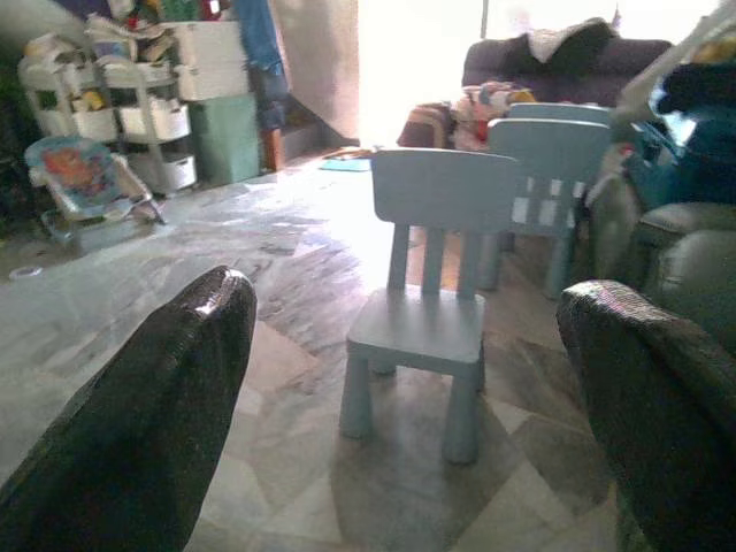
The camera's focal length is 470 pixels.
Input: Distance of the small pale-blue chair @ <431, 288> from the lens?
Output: Approximately 1.128 m.
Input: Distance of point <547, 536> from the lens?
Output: Approximately 0.884 m.
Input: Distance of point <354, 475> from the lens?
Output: Approximately 1.004 m.
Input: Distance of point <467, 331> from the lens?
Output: Approximately 1.005 m.
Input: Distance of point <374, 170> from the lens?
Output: Approximately 1.082 m.
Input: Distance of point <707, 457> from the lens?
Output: Approximately 0.062 m.
